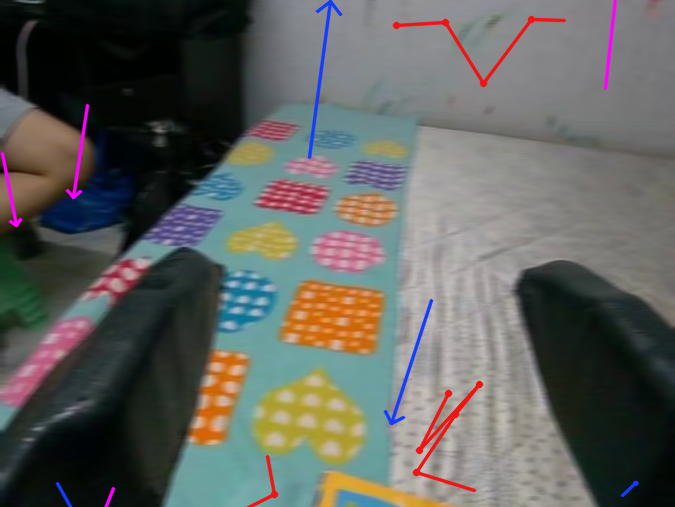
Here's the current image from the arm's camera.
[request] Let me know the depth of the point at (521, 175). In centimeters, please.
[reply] 106.4cm
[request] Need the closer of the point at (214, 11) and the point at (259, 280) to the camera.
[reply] the point at (259, 280)
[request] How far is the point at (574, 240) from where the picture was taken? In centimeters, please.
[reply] 84.5cm
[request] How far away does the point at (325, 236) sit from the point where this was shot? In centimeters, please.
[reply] 78.8cm
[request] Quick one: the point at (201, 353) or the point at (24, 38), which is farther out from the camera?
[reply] the point at (24, 38)
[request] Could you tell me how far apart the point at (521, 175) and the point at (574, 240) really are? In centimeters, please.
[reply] 27.0cm
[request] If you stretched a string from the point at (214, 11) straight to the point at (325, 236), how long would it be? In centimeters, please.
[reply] 59.7cm
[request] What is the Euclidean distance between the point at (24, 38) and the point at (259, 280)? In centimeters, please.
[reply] 88.0cm
